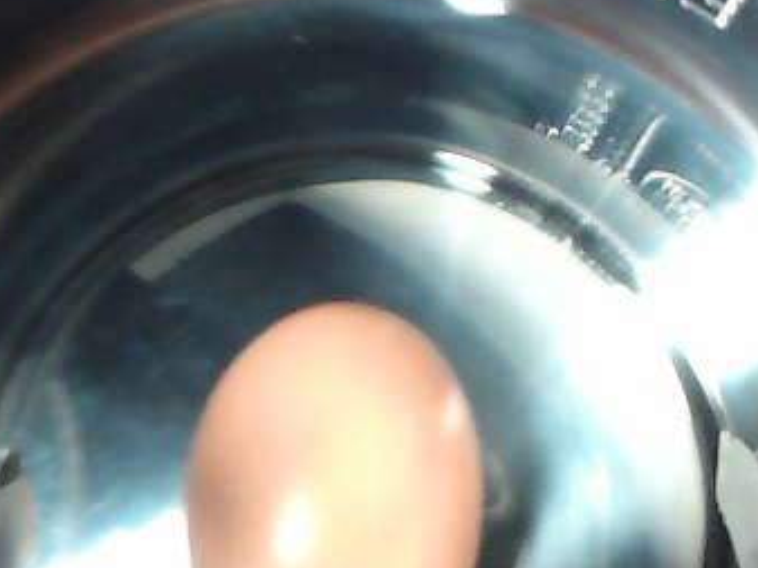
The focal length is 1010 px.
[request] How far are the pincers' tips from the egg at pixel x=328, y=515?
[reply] Approximately 0.5 in.
